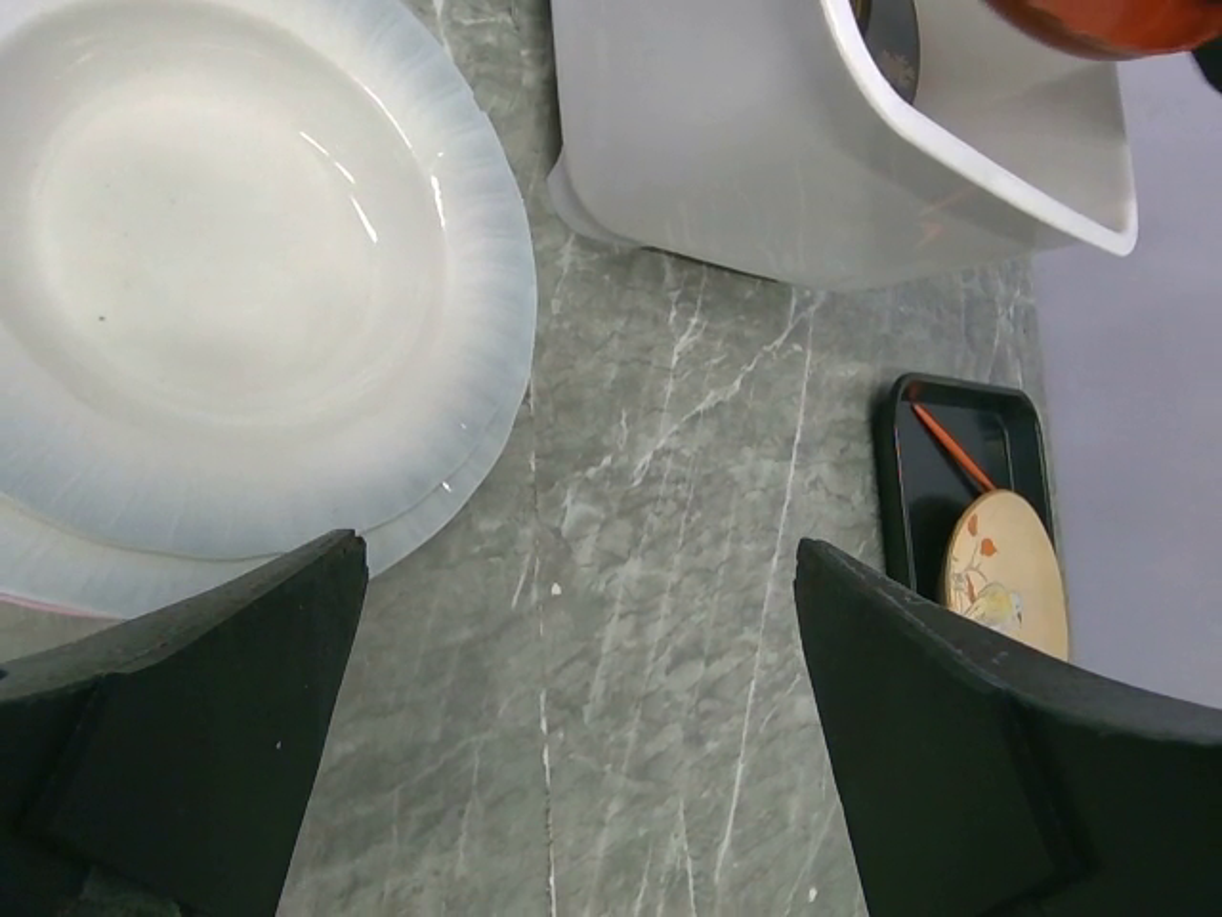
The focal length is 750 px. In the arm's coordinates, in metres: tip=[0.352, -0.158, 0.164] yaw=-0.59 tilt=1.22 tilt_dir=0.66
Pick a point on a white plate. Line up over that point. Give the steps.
White plate: pixel (212, 268)
Where the gripper would land: (316, 582)
Offset right in the image ≈ -0.052 m
Offset up in the image ≈ 0.090 m
Image right, in the arm's axes = (cos(yaw), sin(yaw)) = (cos(-0.59), sin(-0.59)) = (0.831, -0.556)
Image up, in the arm's axes = (-sin(yaw), cos(yaw)) = (0.556, 0.831)
Move = offset right × image right + offset up × image up = -0.052 × (0.831, -0.556) + 0.090 × (0.556, 0.831) = (0.007, 0.104) m
New position = tip + move = (0.352, -0.158) + (0.007, 0.104) = (0.359, -0.054) m
Distance to move = √(0.007² + 0.104²) = 0.104 m
Lined up to begin with (within 0.02 m)? 0.104 ≥ 0.02, so no
